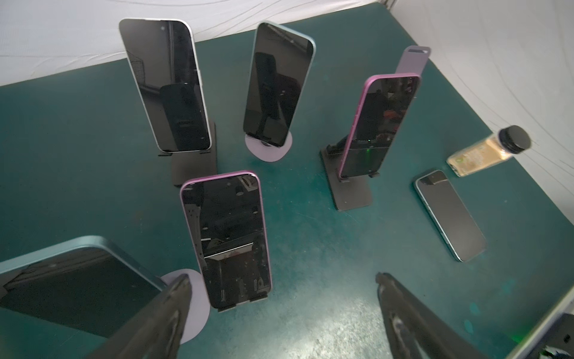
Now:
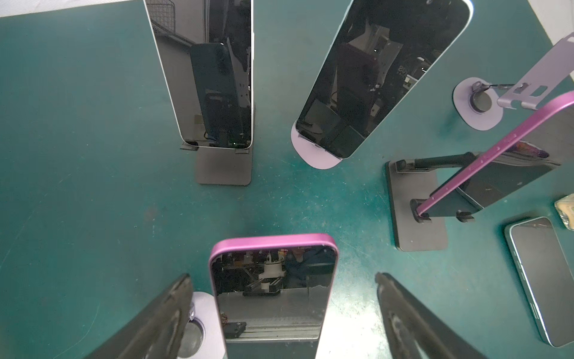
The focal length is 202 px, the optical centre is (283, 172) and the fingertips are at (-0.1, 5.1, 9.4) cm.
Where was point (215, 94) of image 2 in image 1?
[183, 122]
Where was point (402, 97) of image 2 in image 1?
[299, 94]
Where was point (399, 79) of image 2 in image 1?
[293, 83]
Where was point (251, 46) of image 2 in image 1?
[201, 81]
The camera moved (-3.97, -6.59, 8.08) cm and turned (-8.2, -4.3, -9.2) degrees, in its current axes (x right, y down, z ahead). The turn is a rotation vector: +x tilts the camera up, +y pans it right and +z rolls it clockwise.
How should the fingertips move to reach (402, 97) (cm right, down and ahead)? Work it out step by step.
In image 1: (299, 94)
Lens distortion: small
Without the rotation = (299, 94) rotated by (8.2, 4.3, 9.2) degrees = (332, 63)
Disparity in x = 332 - 402 = -70 px
Pixels from centre = 332 - 283 = 49 px
Depth = (focal length × move right - pixels from centre × move ahead) / disparity = (202 × (-3.97) - 49 × 8.08) / (-70) = (-801.94 - 395.92) / (-70) = -1197.86 / (-70) = 17.1 cm
Right of the camera ≈ 10.1 cm
Down from the camera ≈ -5.9 cm
From the fingertips = (right, down, depth) - fingertips = (10.1, -5.9, 17.1) - (-0.1, 5.1, 9.4) = (10.2, -11.0, 7.7) cm
Is that point where the fingertips would close? no
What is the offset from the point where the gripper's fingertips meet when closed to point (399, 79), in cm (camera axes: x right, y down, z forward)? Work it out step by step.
In image 1: (293, 83)
Lens distortion: small
Without the rotation = (293, 83) rotated by (8.2, 4.3, 9.2) degrees = (327, 49)
Disparity in x = 327 - 399 = -72 px
Pixels from centre = 327 - 283 = 44 px
Depth = (focal length × move right - pixels from centre × move ahead) / disparity = (202 × (-3.97) - 44 × 8.08) / (-72) = (-801.94 - 355.52) / (-72) = -1157.46 / (-72) = 16.1 cm
Right of the camera ≈ 9.3 cm
Down from the camera ≈ -6.9 cm
From the fingertips = (right, down, depth) - fingertips = (9.3, -6.9, 16.1) - (-0.1, 5.1, 9.4) = (9.4, -12.0, 6.7) cm
Is that point where the fingertips would close? no
